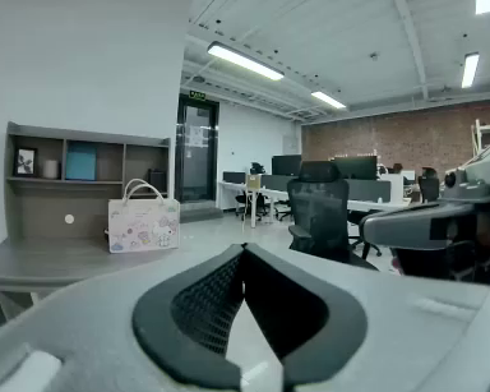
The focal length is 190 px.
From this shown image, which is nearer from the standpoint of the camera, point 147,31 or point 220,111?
point 147,31

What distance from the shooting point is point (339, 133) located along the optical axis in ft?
16.259

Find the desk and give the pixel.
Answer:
(52, 264)

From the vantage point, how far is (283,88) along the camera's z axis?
3.751 metres

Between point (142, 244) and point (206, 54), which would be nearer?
point (142, 244)

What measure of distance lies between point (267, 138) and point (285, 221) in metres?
2.334

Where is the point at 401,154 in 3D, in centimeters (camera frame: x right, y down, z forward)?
(382.6, -85.0, 385.5)

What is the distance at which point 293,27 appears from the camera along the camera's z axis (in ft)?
5.836

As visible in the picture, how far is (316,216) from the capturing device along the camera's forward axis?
57.78 inches

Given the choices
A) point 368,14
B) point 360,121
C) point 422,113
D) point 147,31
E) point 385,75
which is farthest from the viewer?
point 360,121

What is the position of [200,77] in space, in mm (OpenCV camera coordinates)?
(-795, -2061, 2899)

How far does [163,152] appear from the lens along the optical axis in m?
1.124

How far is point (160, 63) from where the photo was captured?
3.341ft

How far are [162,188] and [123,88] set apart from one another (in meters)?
0.659

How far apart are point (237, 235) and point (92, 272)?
2.723m

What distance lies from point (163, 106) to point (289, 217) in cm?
383.5

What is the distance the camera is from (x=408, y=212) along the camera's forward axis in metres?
0.131

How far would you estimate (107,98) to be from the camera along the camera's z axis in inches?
34.54
